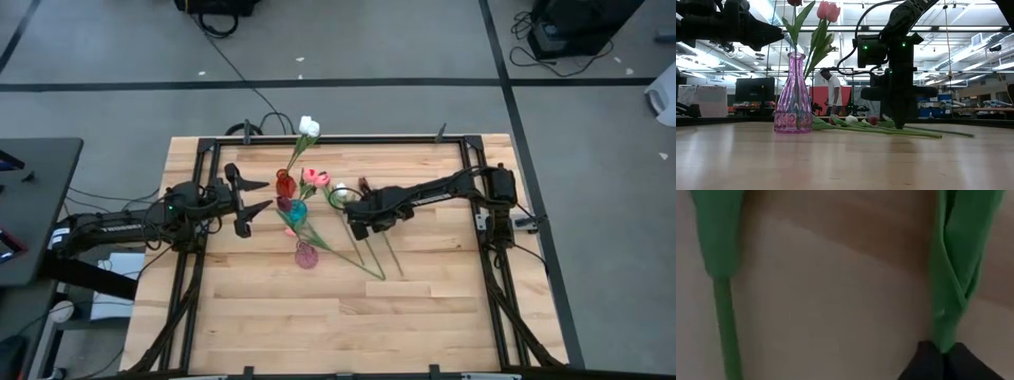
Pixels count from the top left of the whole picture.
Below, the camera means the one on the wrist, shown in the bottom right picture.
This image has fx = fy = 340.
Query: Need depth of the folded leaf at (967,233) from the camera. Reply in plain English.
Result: Maybe 9.1cm.
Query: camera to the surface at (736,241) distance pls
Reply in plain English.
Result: Somewhere near 10.1cm.
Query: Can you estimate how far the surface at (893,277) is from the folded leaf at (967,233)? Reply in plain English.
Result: Somewhere around 2.5cm.
